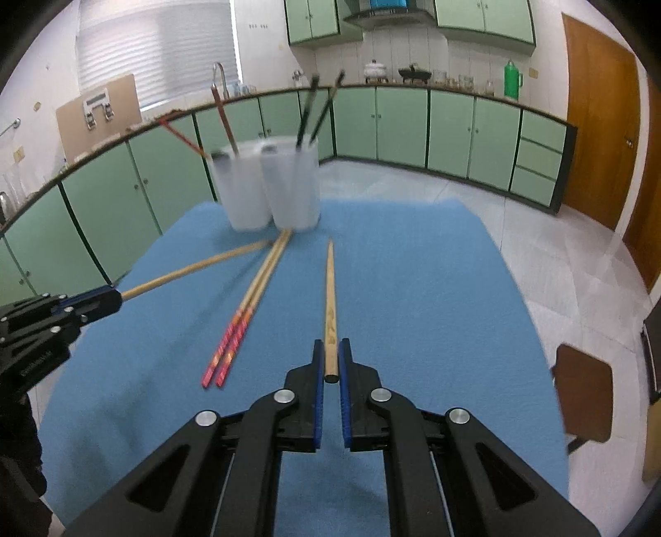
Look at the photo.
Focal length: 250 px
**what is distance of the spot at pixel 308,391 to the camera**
81 millimetres

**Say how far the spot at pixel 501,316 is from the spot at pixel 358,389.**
211 millimetres

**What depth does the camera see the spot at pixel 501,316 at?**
215 millimetres

